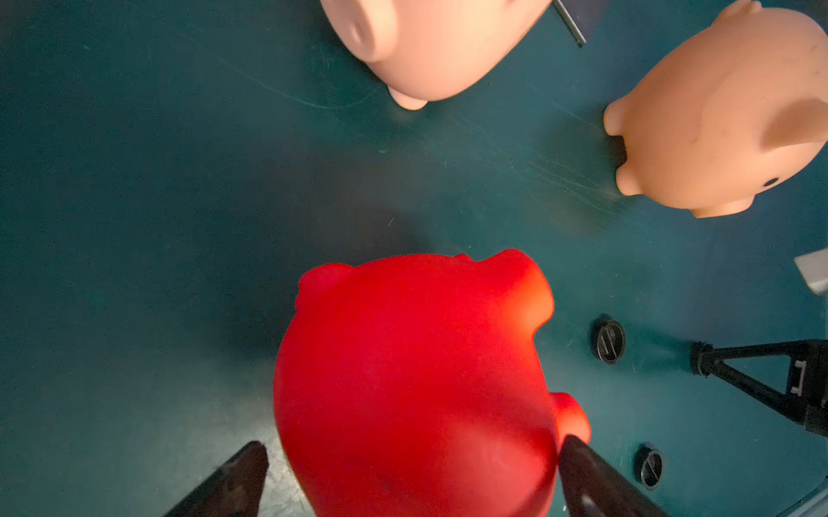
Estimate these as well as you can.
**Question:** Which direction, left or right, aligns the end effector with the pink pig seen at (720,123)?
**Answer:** right

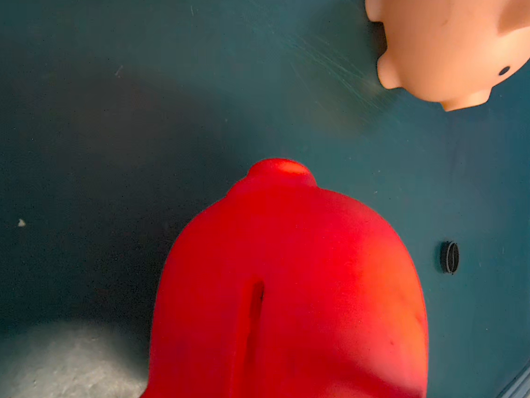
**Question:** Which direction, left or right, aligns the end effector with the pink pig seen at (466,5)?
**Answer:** right

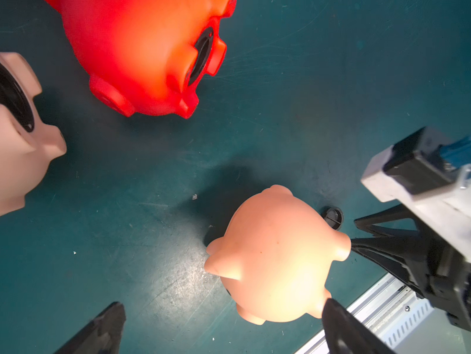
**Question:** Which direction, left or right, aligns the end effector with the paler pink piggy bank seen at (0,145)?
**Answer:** left

